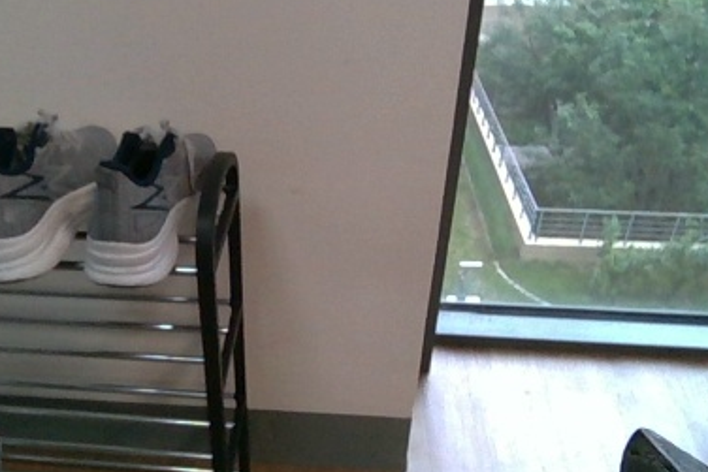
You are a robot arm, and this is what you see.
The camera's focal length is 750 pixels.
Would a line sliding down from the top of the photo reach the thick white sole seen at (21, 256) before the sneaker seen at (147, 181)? no
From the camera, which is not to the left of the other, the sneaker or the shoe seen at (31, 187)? the sneaker
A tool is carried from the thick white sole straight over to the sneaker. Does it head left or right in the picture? right
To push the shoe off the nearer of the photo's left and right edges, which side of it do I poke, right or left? right
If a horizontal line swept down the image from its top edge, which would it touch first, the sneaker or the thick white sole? the sneaker
